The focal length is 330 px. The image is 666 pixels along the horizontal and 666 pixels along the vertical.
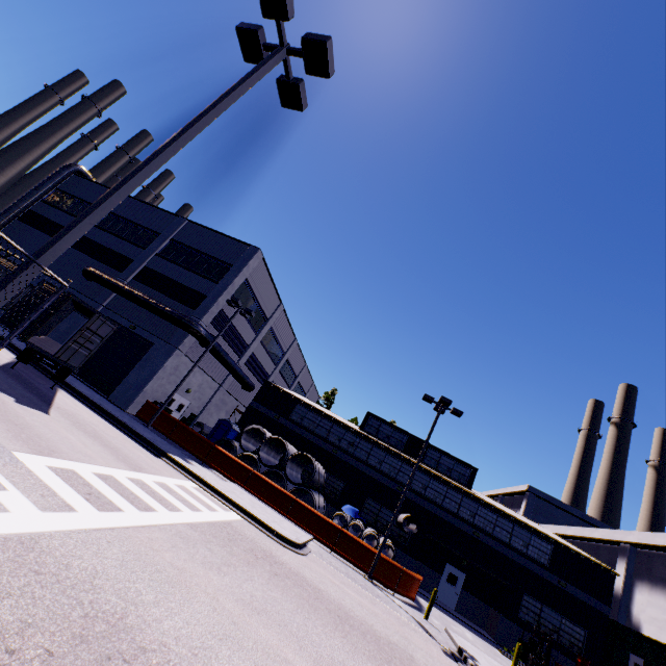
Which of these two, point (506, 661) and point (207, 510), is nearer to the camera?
point (207, 510)

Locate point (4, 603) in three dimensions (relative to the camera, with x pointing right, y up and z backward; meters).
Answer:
(-3.57, -2.94, -3.62)

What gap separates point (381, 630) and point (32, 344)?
15.8 meters

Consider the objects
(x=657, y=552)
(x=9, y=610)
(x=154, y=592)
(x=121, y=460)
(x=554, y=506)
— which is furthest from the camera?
(x=554, y=506)

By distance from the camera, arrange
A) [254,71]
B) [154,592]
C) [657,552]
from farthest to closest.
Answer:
[657,552] → [254,71] → [154,592]

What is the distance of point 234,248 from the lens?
27.5 metres

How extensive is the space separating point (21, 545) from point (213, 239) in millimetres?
26550

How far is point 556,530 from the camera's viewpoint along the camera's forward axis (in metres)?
32.6

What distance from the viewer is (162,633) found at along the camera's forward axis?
4.63m

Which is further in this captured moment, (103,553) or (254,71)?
(254,71)

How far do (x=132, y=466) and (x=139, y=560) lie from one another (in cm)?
630

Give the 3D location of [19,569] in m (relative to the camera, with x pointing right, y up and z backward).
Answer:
(-3.94, -2.97, -4.18)

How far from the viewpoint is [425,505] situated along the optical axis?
84.9ft

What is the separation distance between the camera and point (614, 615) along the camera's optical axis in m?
22.5

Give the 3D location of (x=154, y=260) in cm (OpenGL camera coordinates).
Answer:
(-1480, 600, -2761)

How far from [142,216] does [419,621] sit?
3508 centimetres

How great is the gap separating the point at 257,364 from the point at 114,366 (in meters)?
13.9

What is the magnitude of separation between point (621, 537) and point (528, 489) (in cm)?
1997

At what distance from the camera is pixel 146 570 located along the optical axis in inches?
230

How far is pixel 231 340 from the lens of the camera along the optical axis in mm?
29078

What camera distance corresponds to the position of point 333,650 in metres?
7.21

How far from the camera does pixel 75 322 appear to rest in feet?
82.2
